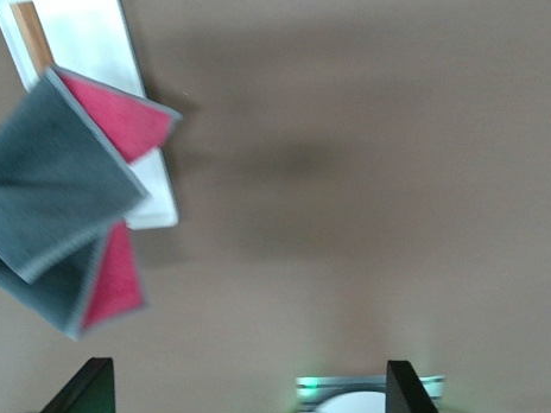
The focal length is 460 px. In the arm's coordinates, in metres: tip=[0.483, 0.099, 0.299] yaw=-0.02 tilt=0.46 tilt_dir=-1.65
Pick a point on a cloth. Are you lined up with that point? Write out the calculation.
Cloth: at (40, 202)
Spot straight below the gripper: (276, 87)
Gap right in the picture ≈ -0.159 m
Gap up in the picture ≈ -0.026 m
Picture right, in the arm's axes = (cos(yaw), sin(yaw)) = (cos(-0.02), sin(-0.02)) = (1.000, -0.020)
Picture up, in the arm's axes = (-sin(yaw), cos(yaw)) = (0.020, 1.000)
Move = gap right × picture right + gap up × picture up = -0.159 × (1.000, -0.020) + (-0.026) × (0.020, 1.000) = (-0.160, -0.023) m
Target = tip + move = (0.483, 0.099) + (-0.160, -0.023) = (0.323, 0.076) m
Length of the move = √((-0.160)² + (-0.023)²) = 0.162 m
Lined up (within 0.02 m)? 0.162 ≥ 0.02, so no
